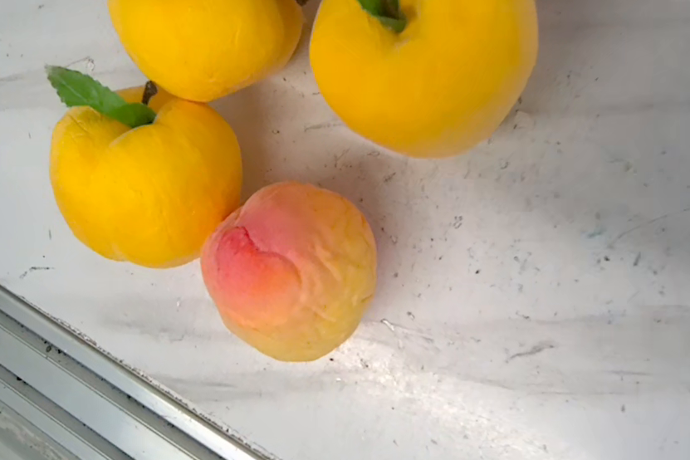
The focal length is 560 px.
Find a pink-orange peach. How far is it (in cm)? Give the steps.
Location: (291, 254)
Edges: (229, 328), (360, 213)
Size in pixels = sqrt((360 - 229)^2 + (328 - 213)^2) = 174 px
Physical size: about 6.4 cm
Depth = focal length * physical size / size in pixels = 560 * 6.4 / 174 = 20.6 cm
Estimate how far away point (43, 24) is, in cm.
32.5
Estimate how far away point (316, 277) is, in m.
0.202
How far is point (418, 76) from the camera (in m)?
0.179
